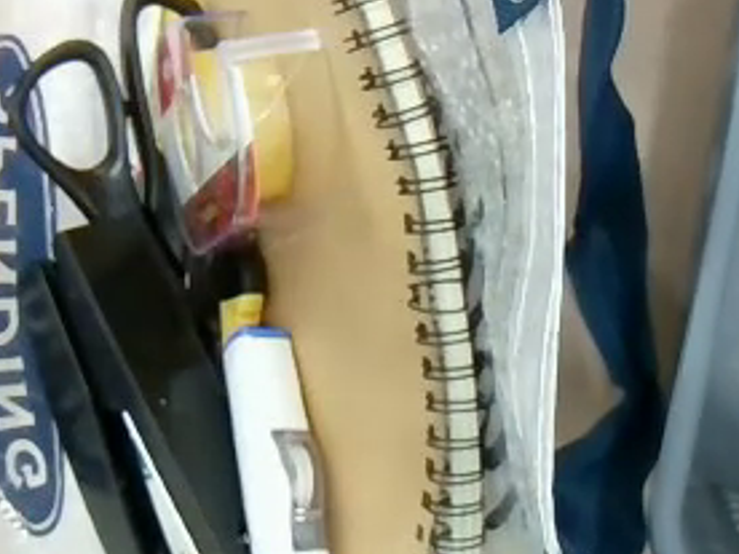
Question: Next, the distance between the surface at (x=437, y=148) and the surface at (x=649, y=28). [centimetres] A rough figure will do. Number only.
Answer: 16

Question: Which is at less depth: the surface at (x=534, y=41) or the surface at (x=651, y=46)?
Answer: surface at (x=534, y=41)

Question: Work out how far the surface at (x=437, y=148) is from the camera's viewpoint. [centimetres] A rough figure will do. Number only.
Answer: 22

Question: depth check: the surface at (x=539, y=78) vs the surface at (x=673, y=78), which is farther
Answer: surface at (x=673, y=78)

Question: From where this photo was taken, how far away is the surface at (x=676, y=218)? [centimetres] A rough figure will do. Number only.
Answer: 33

Question: Estimate depth: the surface at (x=649, y=28). [centimetres] A rough figure will do. Number only.
Answer: 34

